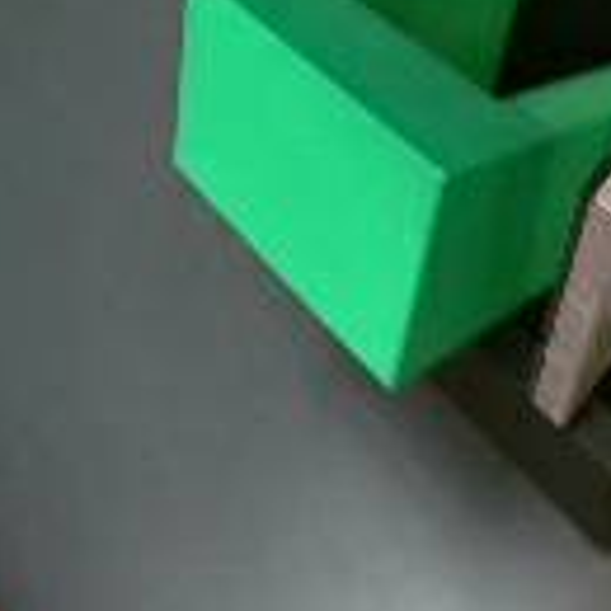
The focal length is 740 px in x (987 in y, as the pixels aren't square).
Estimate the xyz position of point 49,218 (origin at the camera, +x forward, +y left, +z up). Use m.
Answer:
(0.260, 0.088, 0.022)

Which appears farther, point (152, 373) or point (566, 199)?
point (152, 373)

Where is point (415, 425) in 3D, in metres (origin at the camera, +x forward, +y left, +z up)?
(0.192, -0.029, -0.024)

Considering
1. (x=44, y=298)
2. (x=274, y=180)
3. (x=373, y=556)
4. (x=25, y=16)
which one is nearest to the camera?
(x=274, y=180)

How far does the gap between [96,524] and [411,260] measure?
0.14 metres

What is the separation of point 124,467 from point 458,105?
13.5cm

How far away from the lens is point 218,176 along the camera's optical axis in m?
0.14

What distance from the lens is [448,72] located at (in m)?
0.13

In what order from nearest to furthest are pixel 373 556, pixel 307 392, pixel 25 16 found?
pixel 373 556
pixel 307 392
pixel 25 16

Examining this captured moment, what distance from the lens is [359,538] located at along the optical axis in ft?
0.61

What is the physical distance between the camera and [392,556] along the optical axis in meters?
0.18

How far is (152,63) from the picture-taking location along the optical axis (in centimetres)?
27.1

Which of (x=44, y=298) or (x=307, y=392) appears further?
(x=44, y=298)

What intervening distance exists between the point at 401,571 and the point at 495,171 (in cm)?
9.2

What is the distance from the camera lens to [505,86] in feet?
0.67

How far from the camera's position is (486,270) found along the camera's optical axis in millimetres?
127

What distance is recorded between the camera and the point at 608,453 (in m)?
0.13

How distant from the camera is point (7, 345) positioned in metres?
0.25

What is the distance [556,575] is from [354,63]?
103 millimetres

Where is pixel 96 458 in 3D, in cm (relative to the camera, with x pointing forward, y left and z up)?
(22.0, 6.1, -3.4)

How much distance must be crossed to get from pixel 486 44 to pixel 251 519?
0.11 metres

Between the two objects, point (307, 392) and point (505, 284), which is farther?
point (307, 392)

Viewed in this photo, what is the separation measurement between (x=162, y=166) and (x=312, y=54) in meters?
0.14
